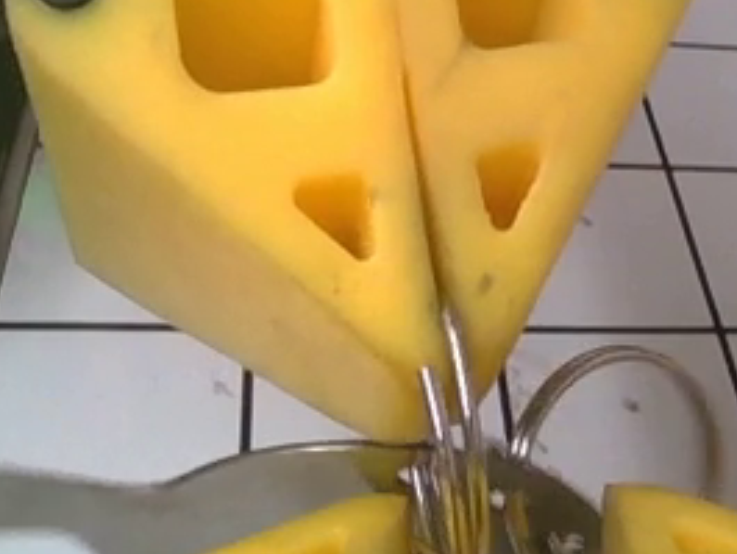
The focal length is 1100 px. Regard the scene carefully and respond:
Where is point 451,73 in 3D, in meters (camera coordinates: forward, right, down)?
(0.077, 0.006, -0.014)

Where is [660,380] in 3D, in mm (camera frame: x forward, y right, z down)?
(453, 121, 42)

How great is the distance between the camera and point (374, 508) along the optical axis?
8.8 cm

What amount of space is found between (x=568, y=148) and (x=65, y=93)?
0.035 m

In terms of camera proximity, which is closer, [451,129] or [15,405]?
[451,129]

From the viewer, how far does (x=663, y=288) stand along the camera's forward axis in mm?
484

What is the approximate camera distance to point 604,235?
0.502 m

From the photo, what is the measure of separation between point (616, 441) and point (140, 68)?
0.385 metres

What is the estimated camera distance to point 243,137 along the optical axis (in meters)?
0.073

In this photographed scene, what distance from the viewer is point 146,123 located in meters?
0.073

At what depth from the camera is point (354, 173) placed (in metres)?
0.074

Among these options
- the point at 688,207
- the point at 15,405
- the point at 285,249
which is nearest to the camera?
the point at 285,249

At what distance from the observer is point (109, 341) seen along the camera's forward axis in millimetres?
443

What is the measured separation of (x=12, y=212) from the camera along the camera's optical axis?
0.477m

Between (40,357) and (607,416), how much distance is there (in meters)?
0.219

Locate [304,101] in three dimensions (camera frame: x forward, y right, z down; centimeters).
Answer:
(7.4, -0.4, -1.2)

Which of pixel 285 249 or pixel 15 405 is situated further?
pixel 15 405

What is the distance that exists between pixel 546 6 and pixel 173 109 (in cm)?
3.3

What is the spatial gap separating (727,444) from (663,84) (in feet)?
0.724

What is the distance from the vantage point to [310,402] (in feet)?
0.297

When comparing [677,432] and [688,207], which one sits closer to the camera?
[677,432]

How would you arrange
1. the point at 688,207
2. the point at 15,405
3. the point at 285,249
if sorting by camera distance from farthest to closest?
1. the point at 688,207
2. the point at 15,405
3. the point at 285,249

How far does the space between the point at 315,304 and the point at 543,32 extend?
0.032m
